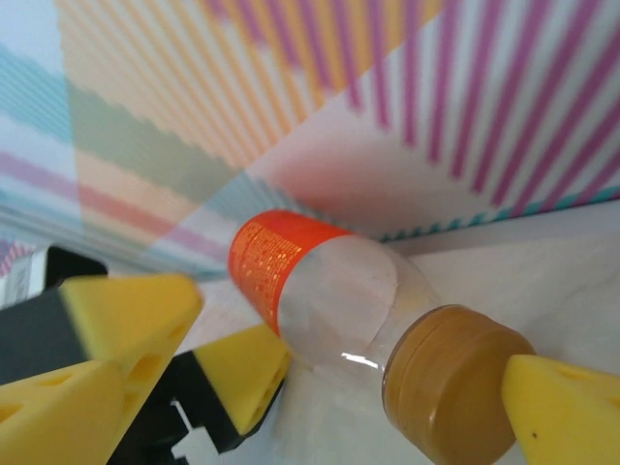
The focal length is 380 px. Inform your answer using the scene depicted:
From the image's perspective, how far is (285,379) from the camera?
9.13 inches

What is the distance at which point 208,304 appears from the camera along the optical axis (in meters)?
0.439

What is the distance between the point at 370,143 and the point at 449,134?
2.9 cm

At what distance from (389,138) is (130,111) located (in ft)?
0.385

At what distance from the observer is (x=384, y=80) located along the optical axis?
0.360ft

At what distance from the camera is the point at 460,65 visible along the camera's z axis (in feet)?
0.318

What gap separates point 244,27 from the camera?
10.6 cm

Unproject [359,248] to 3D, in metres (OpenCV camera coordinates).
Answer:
(0.020, 0.005, 0.140)

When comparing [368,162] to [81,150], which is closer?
[368,162]

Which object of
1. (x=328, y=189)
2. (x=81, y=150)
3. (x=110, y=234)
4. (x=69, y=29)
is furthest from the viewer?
(x=110, y=234)

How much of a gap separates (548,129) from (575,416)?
0.076 meters

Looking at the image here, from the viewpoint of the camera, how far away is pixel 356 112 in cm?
12.7

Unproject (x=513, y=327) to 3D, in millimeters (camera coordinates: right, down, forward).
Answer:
(68, 31, 123)

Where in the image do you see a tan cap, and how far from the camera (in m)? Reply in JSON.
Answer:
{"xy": [450, 383], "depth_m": 0.088}

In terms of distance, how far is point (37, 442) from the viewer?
0.216 feet

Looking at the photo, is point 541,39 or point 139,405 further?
point 139,405

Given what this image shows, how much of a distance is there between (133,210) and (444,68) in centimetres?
31.1

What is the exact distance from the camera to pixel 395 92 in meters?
0.112
